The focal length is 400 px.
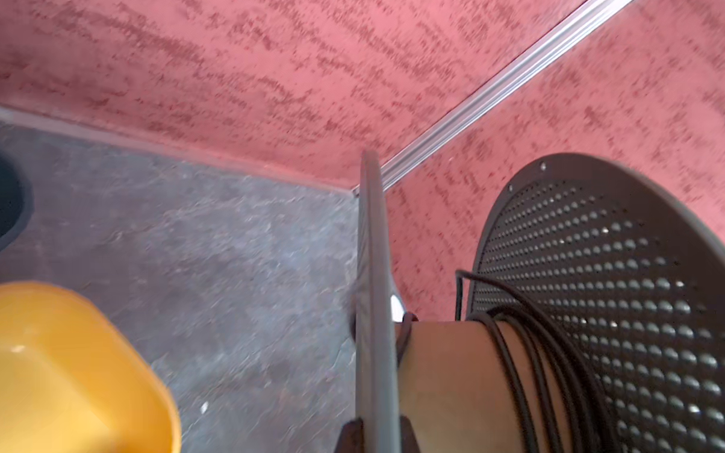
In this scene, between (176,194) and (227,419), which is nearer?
(227,419)

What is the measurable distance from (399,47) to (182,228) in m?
0.36

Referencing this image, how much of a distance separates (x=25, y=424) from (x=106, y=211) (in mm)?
189

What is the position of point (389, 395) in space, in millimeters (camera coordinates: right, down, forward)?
(5, 28, 73)

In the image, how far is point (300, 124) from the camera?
0.61 meters

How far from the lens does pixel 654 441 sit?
0.297ft

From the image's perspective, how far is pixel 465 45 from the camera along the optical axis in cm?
61.7

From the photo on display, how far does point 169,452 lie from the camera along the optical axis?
0.957 feet

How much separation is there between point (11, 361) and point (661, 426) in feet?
1.24

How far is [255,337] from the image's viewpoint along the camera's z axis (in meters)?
0.48

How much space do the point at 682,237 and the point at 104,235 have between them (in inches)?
17.51

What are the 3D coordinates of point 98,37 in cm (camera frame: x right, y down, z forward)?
(-24.3, -16.3, 37.6)

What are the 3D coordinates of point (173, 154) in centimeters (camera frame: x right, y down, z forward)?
(-23.7, -8.5, 51.6)

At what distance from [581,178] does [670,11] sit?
728mm

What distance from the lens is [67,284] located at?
35.4 cm

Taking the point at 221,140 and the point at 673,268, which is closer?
the point at 673,268

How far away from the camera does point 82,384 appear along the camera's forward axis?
31.5 centimetres

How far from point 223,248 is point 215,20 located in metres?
0.24

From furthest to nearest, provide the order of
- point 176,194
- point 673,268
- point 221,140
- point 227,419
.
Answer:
point 221,140
point 176,194
point 227,419
point 673,268

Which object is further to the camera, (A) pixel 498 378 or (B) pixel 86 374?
(B) pixel 86 374

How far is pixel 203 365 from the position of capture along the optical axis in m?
0.41

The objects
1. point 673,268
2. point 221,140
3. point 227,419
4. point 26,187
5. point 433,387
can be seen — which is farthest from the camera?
point 221,140

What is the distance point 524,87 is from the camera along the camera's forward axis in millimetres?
741
